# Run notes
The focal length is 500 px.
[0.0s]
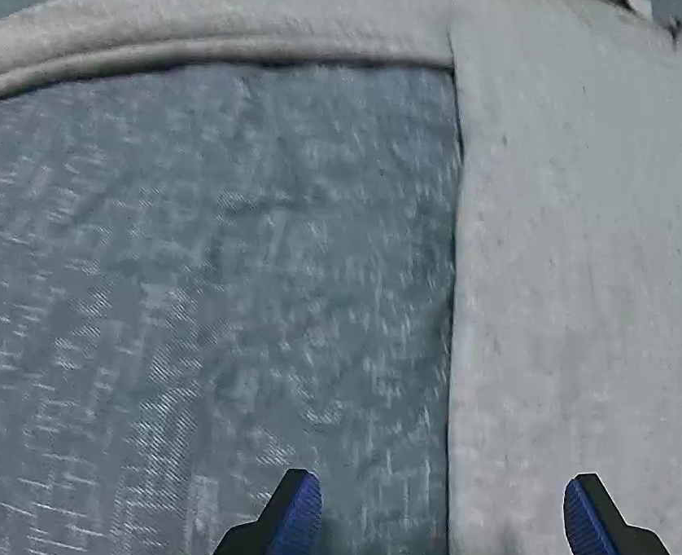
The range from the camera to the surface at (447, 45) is 33 centimetres.
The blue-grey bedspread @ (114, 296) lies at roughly 21 centimetres from the camera.
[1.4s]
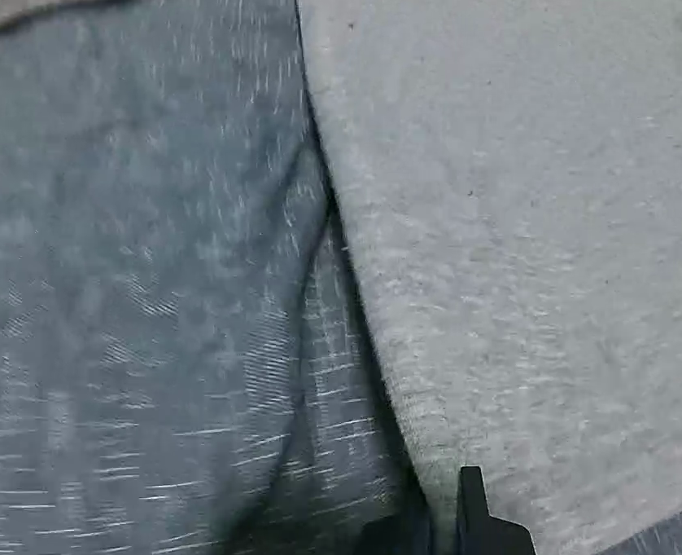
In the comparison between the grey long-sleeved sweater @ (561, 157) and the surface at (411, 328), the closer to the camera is the surface at (411, 328).
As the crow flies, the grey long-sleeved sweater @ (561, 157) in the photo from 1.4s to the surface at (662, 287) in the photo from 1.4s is 8 centimetres.
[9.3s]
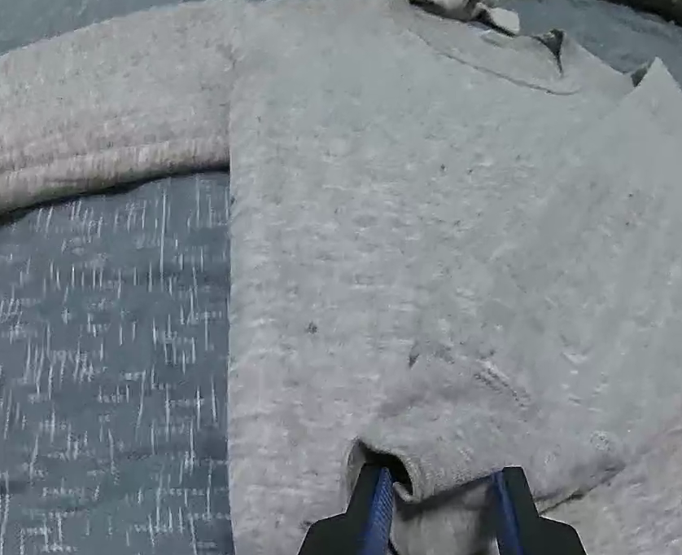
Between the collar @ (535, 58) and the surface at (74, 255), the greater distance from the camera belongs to the collar @ (535, 58).
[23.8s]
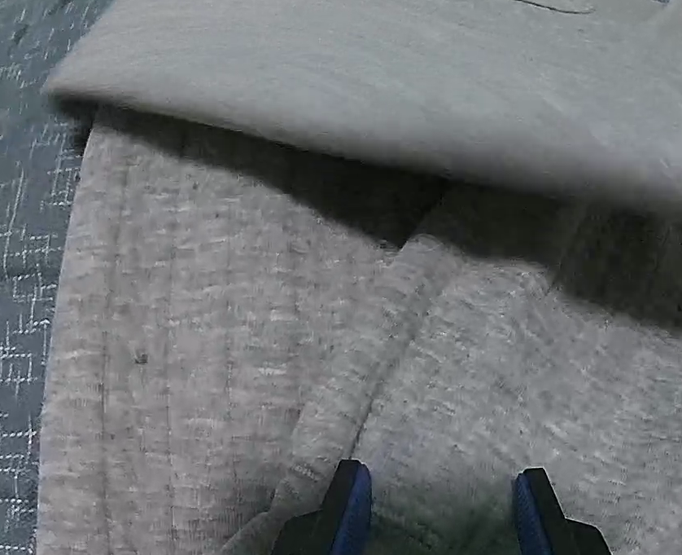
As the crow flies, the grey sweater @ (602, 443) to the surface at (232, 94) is 14 centimetres.
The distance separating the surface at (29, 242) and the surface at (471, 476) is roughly 15 centimetres.
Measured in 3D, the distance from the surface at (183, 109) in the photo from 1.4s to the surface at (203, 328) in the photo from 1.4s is 12 centimetres.
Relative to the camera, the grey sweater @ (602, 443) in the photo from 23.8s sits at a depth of 11 centimetres.
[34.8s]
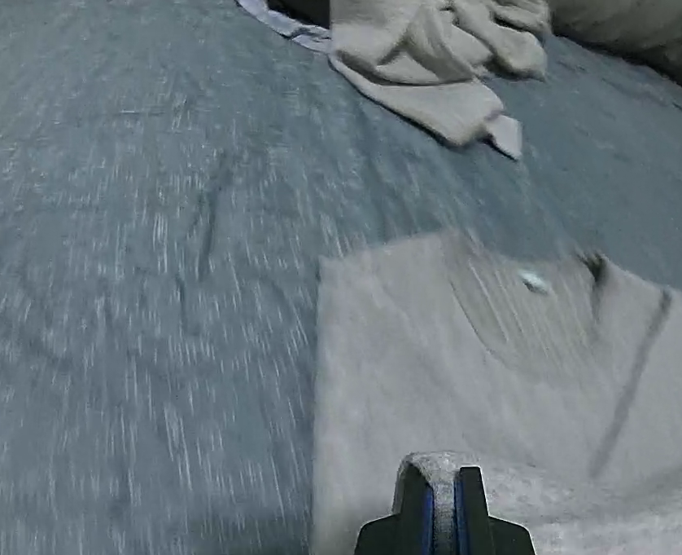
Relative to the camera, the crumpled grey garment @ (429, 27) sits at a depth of 54 centimetres.
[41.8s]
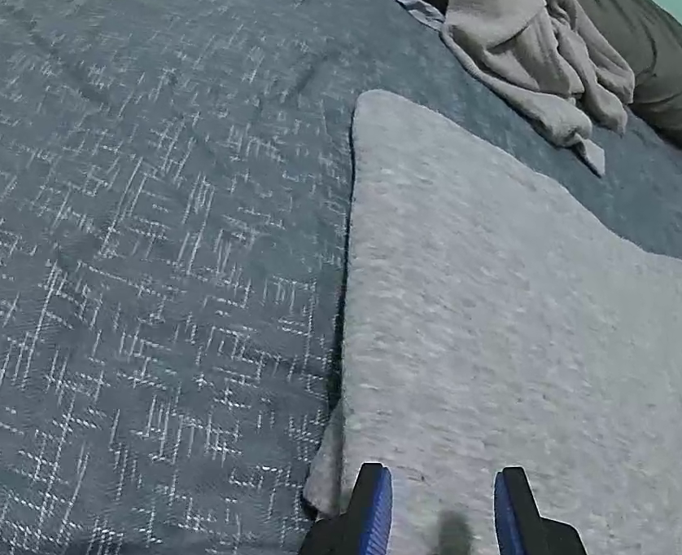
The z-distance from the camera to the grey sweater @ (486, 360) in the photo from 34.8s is 36 centimetres.
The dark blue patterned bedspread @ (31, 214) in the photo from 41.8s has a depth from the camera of 17 centimetres.
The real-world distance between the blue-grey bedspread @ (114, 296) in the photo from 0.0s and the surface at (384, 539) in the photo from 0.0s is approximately 15 centimetres.
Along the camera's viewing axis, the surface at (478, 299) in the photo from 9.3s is 18 centimetres out.
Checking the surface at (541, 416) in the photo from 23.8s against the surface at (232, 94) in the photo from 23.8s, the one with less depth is the surface at (541, 416) in the photo from 23.8s.
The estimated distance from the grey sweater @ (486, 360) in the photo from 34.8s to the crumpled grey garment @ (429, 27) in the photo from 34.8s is 40 centimetres.
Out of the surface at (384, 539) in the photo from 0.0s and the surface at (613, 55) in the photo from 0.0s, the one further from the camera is the surface at (613, 55) in the photo from 0.0s.
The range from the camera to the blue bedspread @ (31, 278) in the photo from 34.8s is 30 centimetres.
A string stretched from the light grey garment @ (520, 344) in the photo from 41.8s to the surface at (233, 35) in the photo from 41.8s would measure 27 centimetres.
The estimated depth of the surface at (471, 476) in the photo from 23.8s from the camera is 10 centimetres.
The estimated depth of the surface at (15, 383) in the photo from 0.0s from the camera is 18 centimetres.
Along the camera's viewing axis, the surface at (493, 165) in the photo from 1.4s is 22 centimetres out.
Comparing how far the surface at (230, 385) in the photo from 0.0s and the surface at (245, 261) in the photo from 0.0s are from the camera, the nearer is the surface at (230, 385) in the photo from 0.0s.
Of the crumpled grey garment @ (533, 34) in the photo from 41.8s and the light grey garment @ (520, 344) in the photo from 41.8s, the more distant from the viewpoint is the crumpled grey garment.
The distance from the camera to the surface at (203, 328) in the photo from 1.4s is 18 centimetres.
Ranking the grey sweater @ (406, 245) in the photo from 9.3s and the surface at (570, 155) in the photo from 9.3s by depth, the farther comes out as the surface at (570, 155) in the photo from 9.3s.
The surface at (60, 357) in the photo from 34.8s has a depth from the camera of 28 centimetres.
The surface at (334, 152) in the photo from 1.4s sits 21 centimetres from the camera.
